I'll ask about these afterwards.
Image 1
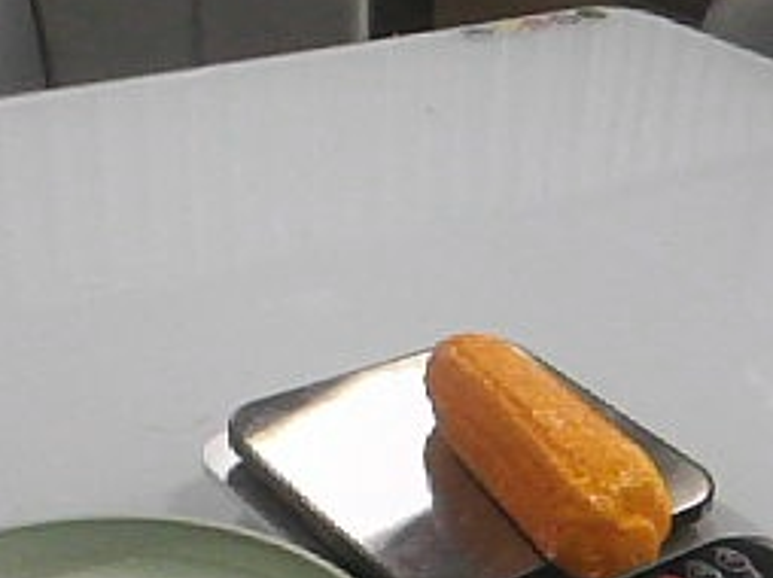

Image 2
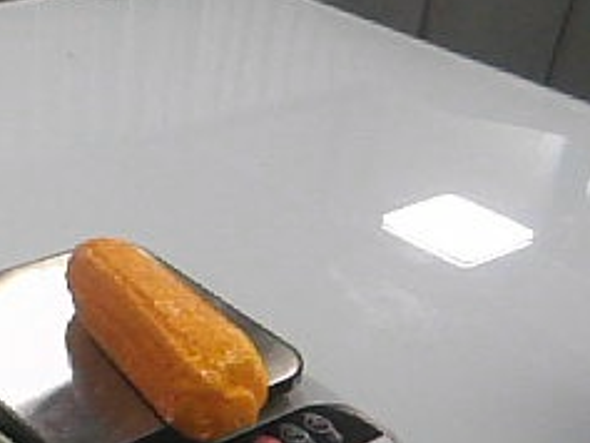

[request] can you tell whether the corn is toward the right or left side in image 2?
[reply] left
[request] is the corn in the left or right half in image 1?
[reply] right
